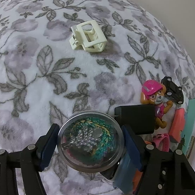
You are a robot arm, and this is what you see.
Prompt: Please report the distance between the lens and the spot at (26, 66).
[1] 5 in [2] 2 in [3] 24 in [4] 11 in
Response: [1] 5 in

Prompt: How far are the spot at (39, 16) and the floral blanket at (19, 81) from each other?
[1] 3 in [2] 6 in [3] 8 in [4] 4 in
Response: [2] 6 in

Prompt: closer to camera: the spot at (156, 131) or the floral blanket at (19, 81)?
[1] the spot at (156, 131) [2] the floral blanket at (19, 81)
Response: [2] the floral blanket at (19, 81)

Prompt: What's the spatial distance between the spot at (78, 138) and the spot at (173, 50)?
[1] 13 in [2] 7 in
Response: [1] 13 in

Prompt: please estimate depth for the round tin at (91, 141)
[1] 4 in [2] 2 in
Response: [1] 4 in

